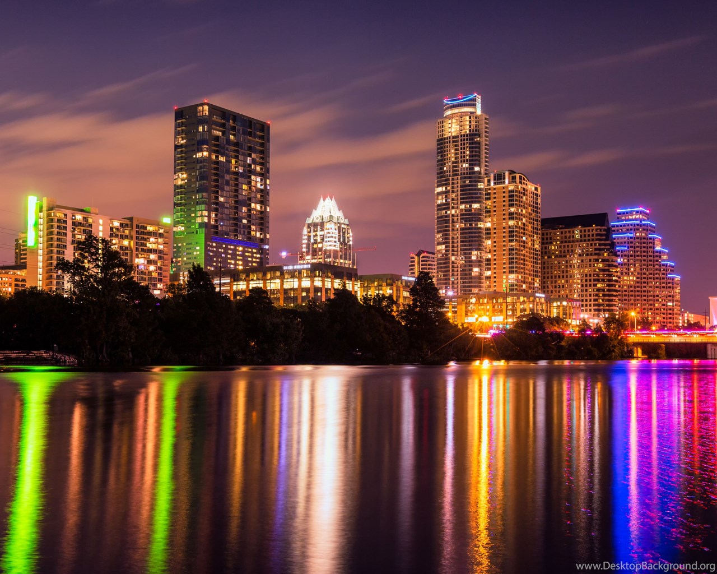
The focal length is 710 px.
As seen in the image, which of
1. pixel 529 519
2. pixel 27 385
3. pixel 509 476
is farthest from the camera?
pixel 27 385

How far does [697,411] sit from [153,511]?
3277cm

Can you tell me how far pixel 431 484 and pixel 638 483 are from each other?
17.5 feet

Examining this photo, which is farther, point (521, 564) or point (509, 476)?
point (509, 476)

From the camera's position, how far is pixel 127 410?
35.8m

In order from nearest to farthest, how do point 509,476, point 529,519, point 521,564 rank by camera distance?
point 521,564
point 529,519
point 509,476

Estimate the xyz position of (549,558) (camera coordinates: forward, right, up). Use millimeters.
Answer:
(12000, 3209, -4566)

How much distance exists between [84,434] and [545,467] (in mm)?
16702

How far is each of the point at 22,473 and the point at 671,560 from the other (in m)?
15.6

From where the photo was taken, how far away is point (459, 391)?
5400 cm

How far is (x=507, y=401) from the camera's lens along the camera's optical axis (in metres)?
44.7

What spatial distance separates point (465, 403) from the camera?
139ft

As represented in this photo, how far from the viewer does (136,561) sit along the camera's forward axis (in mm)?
11641

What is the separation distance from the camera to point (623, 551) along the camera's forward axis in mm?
12406

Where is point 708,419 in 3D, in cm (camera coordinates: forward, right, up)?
(3425, 1680, -636)

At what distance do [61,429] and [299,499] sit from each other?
616 inches

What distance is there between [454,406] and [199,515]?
27820 mm

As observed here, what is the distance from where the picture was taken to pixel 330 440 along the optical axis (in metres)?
25.3

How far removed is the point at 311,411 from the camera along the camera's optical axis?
36.1 metres

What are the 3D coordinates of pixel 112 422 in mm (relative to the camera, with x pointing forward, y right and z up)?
(30328, -10443, -5775)

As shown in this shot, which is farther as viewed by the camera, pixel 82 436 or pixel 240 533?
pixel 82 436

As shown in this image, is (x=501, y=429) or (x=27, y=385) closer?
(x=501, y=429)

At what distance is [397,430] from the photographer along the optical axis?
2864 centimetres
